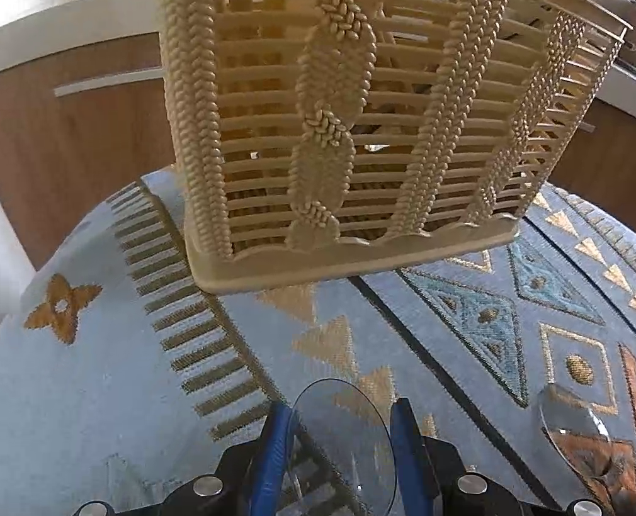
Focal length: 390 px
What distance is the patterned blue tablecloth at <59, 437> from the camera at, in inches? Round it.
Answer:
4 in
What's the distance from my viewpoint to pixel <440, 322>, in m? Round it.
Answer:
0.17 m
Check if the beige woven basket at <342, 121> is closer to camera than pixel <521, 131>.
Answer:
yes
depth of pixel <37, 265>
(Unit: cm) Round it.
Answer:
48 cm
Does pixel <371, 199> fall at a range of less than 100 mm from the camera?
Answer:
no
